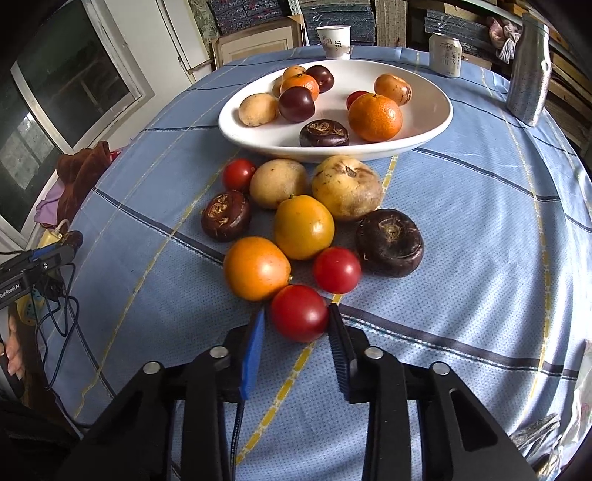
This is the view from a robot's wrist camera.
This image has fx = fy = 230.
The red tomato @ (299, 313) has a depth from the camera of 0.106 m.
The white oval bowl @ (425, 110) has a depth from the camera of 0.181 m.
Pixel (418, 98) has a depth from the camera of 0.194 m.
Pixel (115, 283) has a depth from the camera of 0.180 m.
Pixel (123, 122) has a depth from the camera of 0.819 m.
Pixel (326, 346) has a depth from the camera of 0.120 m.
